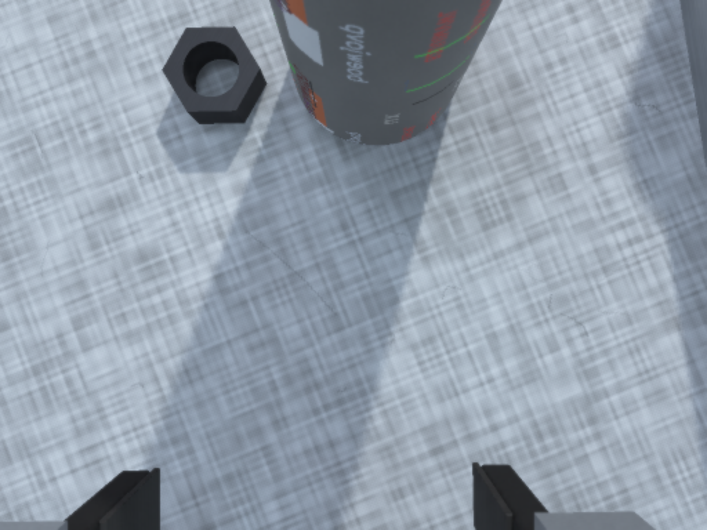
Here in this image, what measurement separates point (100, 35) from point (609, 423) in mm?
206

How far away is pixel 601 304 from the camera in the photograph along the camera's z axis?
0.598 ft

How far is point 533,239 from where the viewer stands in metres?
0.183

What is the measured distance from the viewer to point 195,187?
0.184m

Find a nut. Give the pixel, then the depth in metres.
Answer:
(199, 55), 0.178 metres

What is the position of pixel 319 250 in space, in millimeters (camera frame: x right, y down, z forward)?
(-11, -5, 183)

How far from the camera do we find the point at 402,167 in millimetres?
184

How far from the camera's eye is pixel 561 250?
183 millimetres

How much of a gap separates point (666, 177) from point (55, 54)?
201mm

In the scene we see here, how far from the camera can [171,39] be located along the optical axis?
0.186 meters

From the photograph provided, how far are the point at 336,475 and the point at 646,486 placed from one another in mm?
98

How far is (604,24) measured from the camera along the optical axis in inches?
7.30

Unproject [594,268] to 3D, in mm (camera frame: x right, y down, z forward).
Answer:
(77, 1, 183)

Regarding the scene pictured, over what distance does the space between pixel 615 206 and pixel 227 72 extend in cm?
13.2

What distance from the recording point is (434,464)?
0.181m
